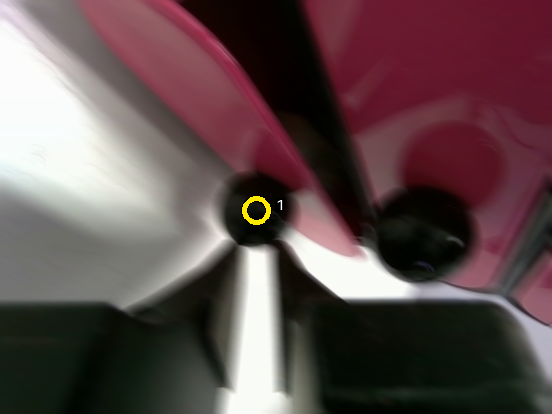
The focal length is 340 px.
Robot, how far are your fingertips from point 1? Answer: 1.0 inches
